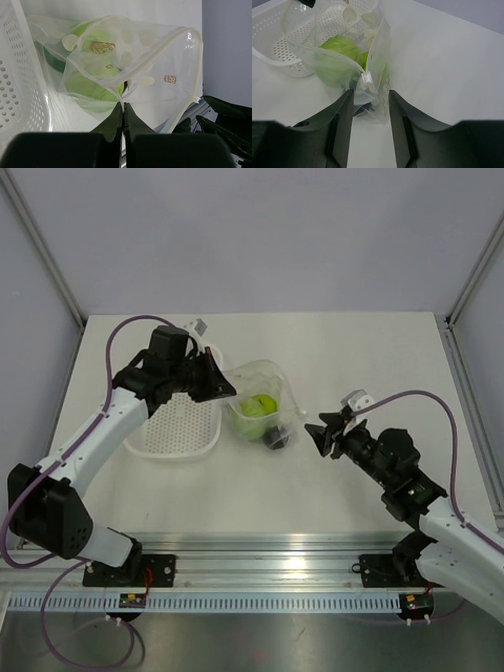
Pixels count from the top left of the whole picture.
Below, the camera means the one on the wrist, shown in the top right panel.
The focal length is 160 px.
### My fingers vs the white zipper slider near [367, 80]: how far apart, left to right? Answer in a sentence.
For the fingers to line up with the white zipper slider near [367, 80], the hand should shift 4 mm left.

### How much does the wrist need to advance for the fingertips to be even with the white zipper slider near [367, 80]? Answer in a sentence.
Only counting the approach direction, the white zipper slider near [367, 80] is forward of the fingertip plane by 21 mm.

